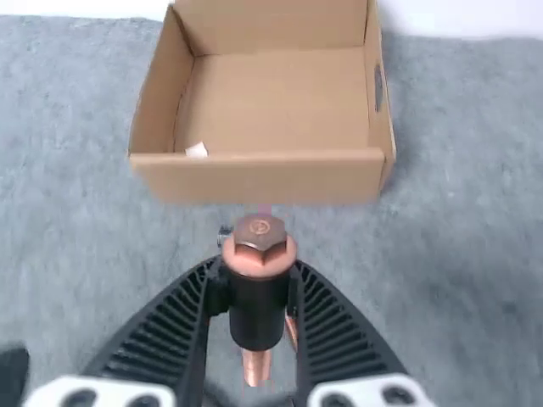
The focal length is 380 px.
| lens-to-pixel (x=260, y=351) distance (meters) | 0.135 |
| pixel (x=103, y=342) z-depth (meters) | 0.288 |
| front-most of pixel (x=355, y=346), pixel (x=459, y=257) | pixel (x=355, y=346) |
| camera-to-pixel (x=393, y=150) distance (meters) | 0.258 |
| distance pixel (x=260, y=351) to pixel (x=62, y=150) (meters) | 0.341 |
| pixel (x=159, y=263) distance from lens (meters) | 0.313 |
